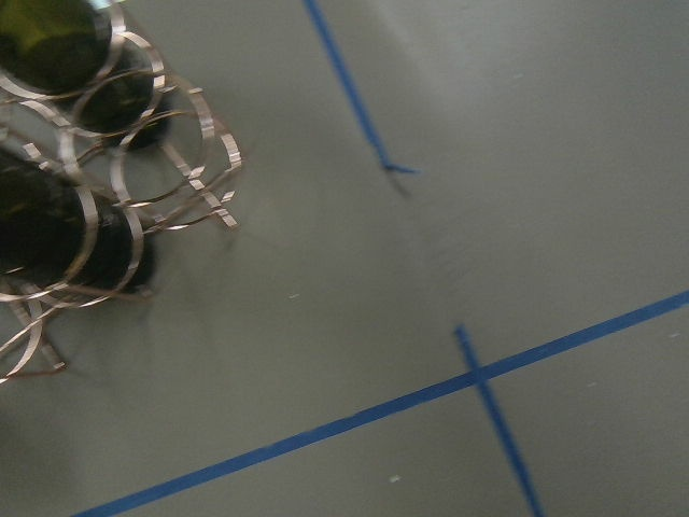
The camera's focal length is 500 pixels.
What's the z-distance of pixel (x=106, y=485) from the camera? Measure in metres. Digits only.
0.354
the depth at pixel (x=11, y=335)? Measure in metres. Digits only.
0.372
Depth reading at pixel (x=87, y=144)? Measure in metres. Digits only.
0.399
